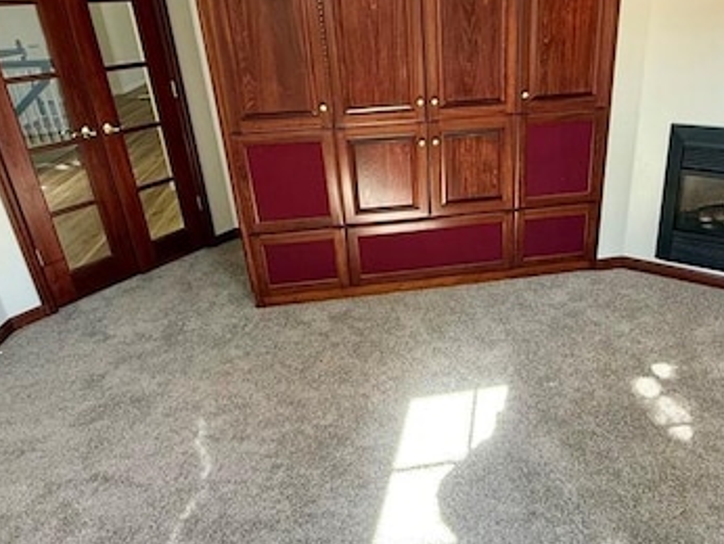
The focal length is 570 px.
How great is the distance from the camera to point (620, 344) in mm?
2475

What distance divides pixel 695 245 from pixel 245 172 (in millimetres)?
2328

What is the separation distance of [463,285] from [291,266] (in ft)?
3.00

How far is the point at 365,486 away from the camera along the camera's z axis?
78.6 inches

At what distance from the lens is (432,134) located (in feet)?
8.87

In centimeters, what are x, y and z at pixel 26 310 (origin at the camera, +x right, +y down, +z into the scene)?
(-166, 17, 320)

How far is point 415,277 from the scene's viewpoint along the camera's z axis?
309 cm

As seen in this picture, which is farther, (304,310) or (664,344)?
(304,310)

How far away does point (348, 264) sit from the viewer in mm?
3036

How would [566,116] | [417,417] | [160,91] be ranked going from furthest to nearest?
1. [160,91]
2. [566,116]
3. [417,417]

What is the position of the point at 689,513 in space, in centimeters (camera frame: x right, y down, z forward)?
(102, 74, 171)

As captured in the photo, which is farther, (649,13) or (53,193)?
(53,193)

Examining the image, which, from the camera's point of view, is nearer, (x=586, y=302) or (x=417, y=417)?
(x=417, y=417)

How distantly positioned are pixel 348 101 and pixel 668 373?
1.86 metres

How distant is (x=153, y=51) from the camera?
10.6 ft

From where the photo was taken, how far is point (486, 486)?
192 cm

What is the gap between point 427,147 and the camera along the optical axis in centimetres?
273

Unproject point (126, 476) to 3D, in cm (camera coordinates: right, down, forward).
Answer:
(-78, 68, 218)

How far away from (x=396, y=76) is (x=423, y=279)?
43.2 inches

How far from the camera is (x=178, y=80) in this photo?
11.1 ft

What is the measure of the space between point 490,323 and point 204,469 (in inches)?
53.8

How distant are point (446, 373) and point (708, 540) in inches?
43.6

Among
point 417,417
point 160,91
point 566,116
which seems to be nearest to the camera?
point 417,417
